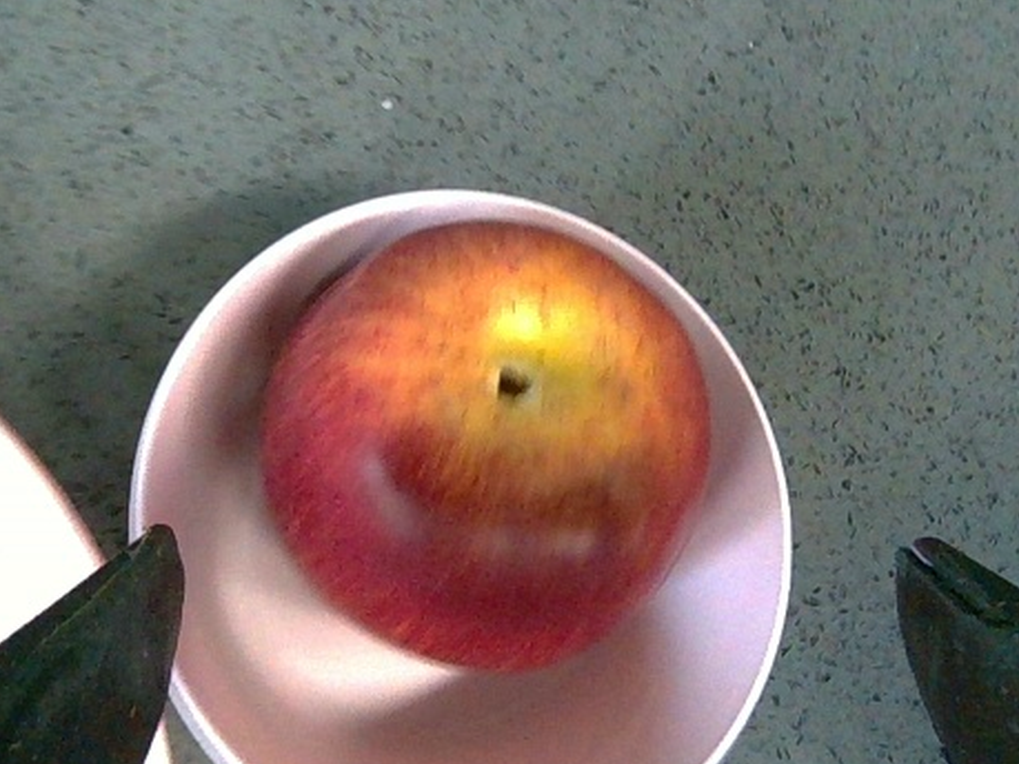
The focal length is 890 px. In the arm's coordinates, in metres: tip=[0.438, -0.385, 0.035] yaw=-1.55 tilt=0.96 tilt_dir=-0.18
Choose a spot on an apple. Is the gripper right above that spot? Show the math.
Apple: pixel (485, 420)
Where the gripper would land: (430, 615)
Offset right in the picture ~ 0.004 m
Offset up in the picture ~ 0.027 m
Picture right, in the arm's axes = (cos(yaw), sin(yaw)) = (cos(-1.55), sin(-1.55)) = (0.021, -1.000)
Picture up, in the arm's axes = (-sin(yaw), cos(yaw)) = (1.000, 0.021)
Move = offset right * picture right + offset up * picture up = 0.004 * (0.021, -1.000) + 0.027 * (1.000, 0.021) = (0.027, -0.003) m
New position = tip + move = (0.438, -0.385) + (0.027, -0.003) = (0.465, -0.388) m
Distance to move = sqrt(0.027**2 + (-0.003)**2) = 0.027 m
Lined up (within 0.02 m)? 0.027 >= 0.02, so no
